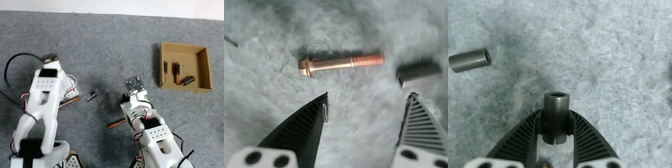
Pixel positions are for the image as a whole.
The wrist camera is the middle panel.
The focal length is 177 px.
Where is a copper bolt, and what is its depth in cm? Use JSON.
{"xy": [341, 62], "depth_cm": 16.1}
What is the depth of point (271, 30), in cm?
15.4
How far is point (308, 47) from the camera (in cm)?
15.9
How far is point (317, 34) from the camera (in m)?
0.154
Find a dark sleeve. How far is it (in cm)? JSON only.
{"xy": [418, 71], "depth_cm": 15.2}
